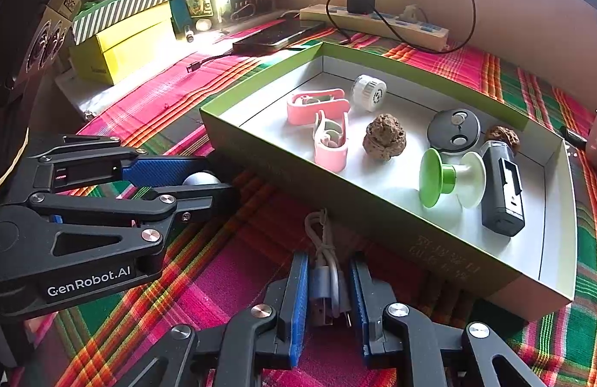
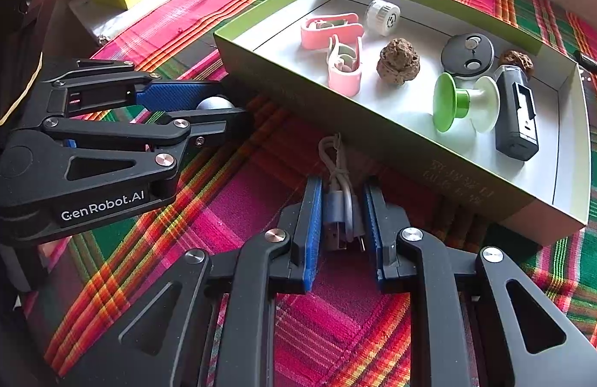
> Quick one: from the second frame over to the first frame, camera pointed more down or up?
up
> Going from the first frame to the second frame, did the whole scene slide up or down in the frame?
up
